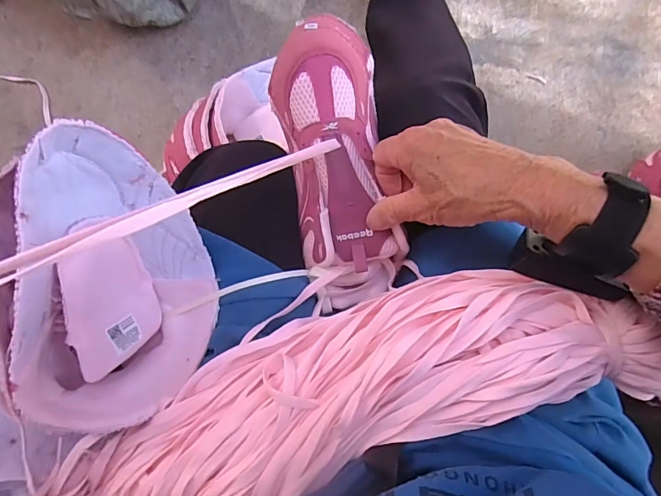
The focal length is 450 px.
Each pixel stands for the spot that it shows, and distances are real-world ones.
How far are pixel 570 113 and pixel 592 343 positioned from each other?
0.567 m

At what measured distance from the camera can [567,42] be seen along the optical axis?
0.736 m

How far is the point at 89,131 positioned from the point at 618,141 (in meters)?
0.773

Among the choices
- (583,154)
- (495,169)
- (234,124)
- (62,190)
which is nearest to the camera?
(495,169)

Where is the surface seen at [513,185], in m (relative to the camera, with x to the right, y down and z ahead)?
(0.106, -0.036, 0.263)

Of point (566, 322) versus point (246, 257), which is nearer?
point (566, 322)

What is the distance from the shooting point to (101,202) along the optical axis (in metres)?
0.323

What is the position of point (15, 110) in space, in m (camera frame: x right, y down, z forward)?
(-0.527, -0.230, 0.739)

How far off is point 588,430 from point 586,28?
669 millimetres

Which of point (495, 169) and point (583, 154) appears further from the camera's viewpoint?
point (583, 154)

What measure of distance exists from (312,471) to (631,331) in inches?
9.01

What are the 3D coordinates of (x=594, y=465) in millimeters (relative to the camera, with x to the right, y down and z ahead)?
(192, 159, 326)

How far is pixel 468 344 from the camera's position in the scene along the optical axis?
0.960 ft

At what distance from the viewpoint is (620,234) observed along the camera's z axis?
244 millimetres

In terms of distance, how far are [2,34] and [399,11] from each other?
66.6 centimetres

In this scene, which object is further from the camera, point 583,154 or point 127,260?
point 583,154

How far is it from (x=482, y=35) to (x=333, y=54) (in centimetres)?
50.4

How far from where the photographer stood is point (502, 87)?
73.9cm

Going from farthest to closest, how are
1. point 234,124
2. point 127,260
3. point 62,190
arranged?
point 234,124
point 127,260
point 62,190

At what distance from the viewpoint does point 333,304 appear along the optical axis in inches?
15.51

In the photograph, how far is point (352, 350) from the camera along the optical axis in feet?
1.020

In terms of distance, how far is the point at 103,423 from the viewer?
30.8cm

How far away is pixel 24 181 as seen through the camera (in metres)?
0.251
